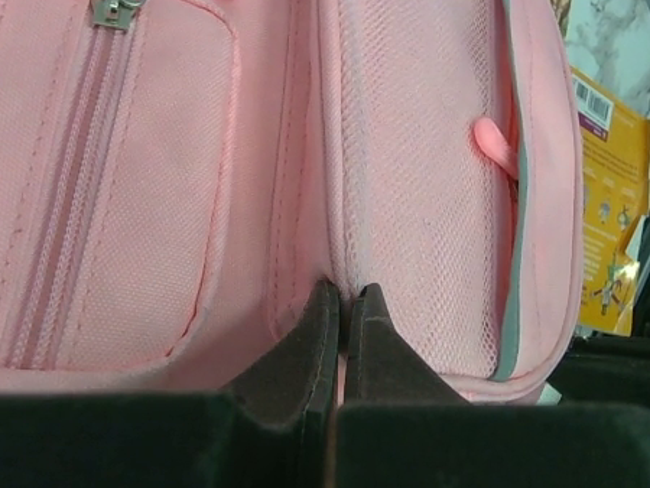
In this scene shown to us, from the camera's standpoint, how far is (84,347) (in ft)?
0.583

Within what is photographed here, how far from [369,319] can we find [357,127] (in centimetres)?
8.2

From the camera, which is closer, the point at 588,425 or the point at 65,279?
the point at 588,425

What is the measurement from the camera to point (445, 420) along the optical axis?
3.3cm

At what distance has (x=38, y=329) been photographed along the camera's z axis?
173 mm

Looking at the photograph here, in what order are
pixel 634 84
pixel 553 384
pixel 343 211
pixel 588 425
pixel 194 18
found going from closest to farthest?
pixel 588 425 < pixel 343 211 < pixel 194 18 < pixel 553 384 < pixel 634 84

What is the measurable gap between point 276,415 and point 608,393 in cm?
19.6

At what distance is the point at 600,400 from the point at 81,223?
0.669 ft

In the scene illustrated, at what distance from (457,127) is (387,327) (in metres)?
0.129

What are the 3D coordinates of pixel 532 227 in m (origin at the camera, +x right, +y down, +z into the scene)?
(0.085, -0.007, 0.224)

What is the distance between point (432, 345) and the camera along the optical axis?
182mm

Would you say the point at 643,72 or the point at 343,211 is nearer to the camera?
the point at 343,211

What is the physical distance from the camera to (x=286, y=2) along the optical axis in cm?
20.8

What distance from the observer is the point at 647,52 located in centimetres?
52.5

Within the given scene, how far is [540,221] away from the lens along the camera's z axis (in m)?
0.228

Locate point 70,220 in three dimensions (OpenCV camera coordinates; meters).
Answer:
(-0.078, -0.008, 0.181)

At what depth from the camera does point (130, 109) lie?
194 millimetres

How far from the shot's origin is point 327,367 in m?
0.091

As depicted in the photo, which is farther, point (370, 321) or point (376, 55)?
point (376, 55)

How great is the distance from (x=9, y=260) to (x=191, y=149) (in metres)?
0.067

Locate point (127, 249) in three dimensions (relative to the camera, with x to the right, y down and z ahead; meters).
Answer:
(-0.063, 0.001, 0.189)

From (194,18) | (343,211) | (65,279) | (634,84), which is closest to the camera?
(343,211)

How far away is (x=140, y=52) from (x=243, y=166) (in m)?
0.052
